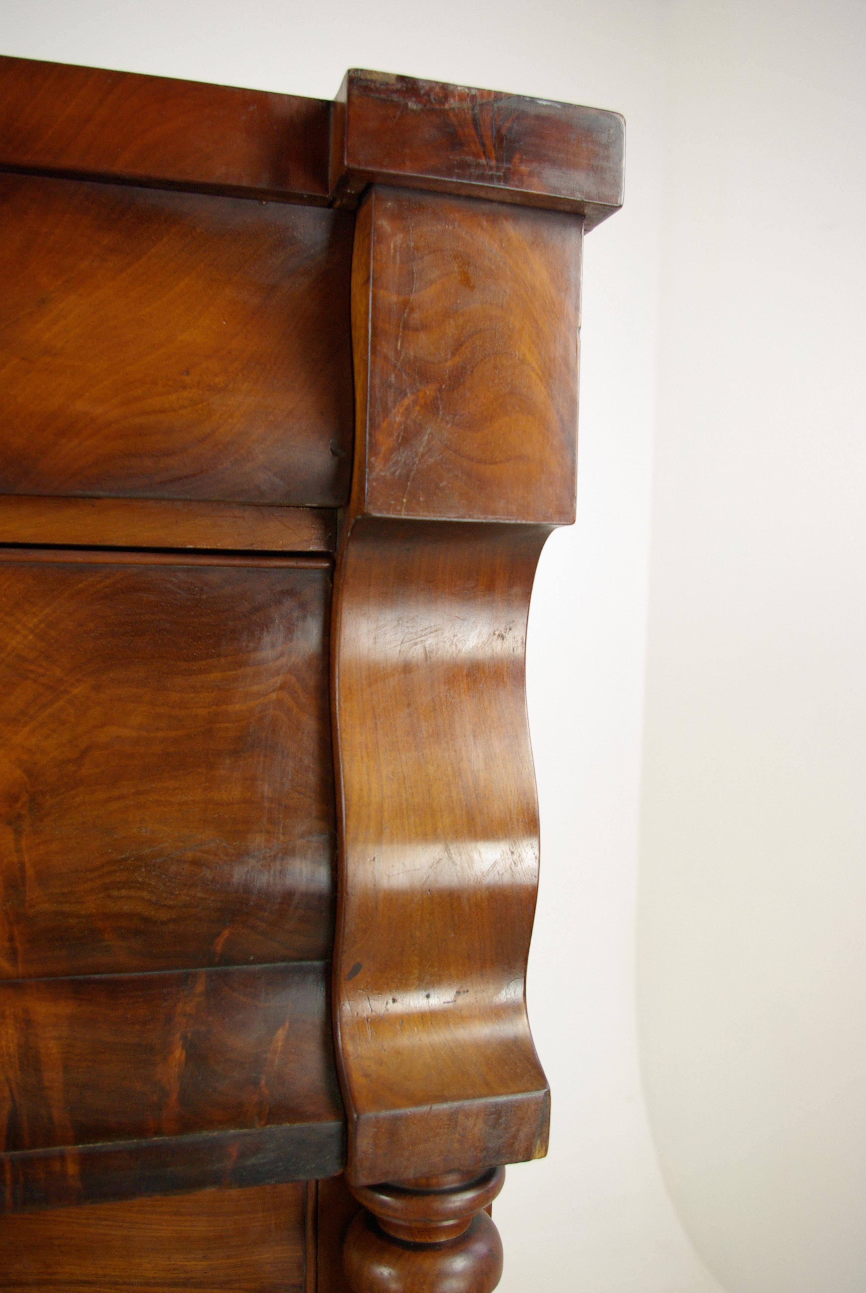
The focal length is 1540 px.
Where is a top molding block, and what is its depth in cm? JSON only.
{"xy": [475, 145], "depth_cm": 70.7}
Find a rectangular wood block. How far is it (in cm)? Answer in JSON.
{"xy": [466, 357], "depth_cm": 72.4}
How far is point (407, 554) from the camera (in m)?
0.759
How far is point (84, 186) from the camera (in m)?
0.709
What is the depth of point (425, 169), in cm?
70.0
